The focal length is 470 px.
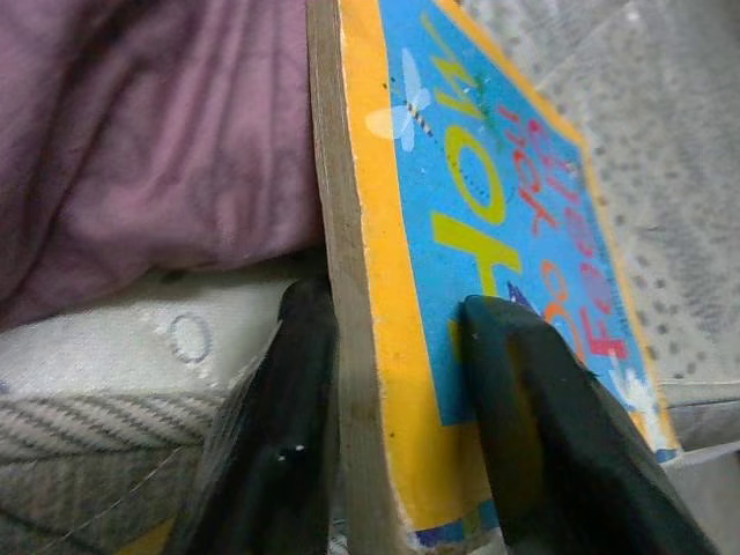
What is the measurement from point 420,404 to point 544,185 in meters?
0.13

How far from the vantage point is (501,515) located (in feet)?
0.27

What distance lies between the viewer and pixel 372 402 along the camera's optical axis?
3.23 inches

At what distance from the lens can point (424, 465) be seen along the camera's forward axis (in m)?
0.08

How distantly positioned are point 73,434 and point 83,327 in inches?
0.72

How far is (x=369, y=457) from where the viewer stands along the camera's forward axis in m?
0.08

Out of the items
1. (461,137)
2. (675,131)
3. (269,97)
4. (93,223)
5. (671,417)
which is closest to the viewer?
(93,223)

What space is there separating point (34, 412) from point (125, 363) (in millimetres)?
15

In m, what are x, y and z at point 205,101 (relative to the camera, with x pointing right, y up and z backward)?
(-0.030, 0.032, -0.085)

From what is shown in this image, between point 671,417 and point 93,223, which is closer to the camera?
point 93,223

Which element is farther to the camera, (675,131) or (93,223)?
(675,131)

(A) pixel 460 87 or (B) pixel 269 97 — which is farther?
(A) pixel 460 87

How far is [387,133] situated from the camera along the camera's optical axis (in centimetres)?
11.0

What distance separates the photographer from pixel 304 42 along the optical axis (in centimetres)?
10.7

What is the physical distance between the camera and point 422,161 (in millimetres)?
118

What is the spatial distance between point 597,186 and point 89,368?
245 millimetres

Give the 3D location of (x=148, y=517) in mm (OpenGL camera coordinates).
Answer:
(-42, -45, -88)

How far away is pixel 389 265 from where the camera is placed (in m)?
0.10

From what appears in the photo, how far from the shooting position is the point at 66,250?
7.1cm

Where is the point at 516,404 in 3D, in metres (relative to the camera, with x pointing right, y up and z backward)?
(0.022, -0.020, -0.072)

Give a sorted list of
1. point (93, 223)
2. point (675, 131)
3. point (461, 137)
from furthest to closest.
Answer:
point (675, 131), point (461, 137), point (93, 223)

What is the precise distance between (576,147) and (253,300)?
20.6 cm
